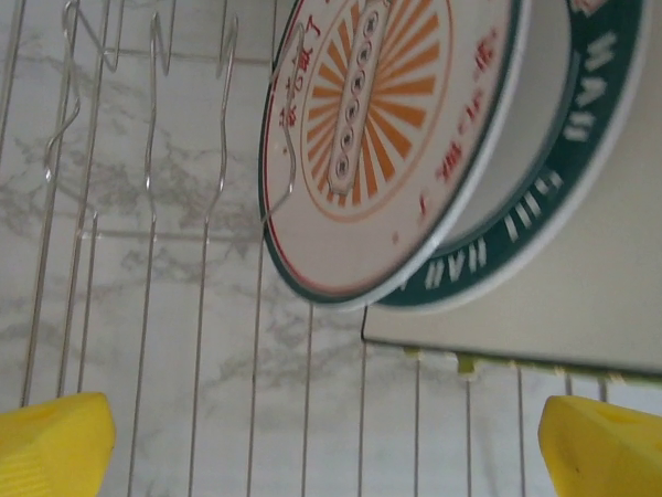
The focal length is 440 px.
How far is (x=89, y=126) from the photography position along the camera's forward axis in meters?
0.27

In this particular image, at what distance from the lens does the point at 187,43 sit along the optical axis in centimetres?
28.1

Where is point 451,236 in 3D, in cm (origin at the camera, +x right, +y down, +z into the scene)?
(4.8, -0.5, 17.4)

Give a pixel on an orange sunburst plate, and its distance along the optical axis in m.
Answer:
(378, 135), 0.177 m

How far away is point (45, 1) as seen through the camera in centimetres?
27.7

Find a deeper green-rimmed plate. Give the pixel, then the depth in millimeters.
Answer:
(573, 146), 131 millimeters

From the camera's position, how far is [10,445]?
67mm

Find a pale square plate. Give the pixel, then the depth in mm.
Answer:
[590,312], 142 mm

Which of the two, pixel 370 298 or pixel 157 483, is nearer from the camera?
pixel 370 298

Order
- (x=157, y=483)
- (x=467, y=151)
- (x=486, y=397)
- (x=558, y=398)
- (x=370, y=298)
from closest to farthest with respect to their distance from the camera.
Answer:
1. (x=558, y=398)
2. (x=467, y=151)
3. (x=370, y=298)
4. (x=157, y=483)
5. (x=486, y=397)

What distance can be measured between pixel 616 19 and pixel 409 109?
6.6 cm

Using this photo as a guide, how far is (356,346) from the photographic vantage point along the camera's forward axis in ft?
0.87

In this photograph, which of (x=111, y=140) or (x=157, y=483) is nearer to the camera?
(x=157, y=483)

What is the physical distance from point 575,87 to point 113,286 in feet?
0.82

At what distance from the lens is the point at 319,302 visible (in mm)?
181

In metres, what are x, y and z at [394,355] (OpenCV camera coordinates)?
(0.039, 0.065, 0.267)

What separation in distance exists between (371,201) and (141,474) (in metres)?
0.21

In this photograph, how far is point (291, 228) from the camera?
0.733 feet

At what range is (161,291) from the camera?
0.26m

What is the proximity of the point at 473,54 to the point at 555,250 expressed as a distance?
0.07 meters
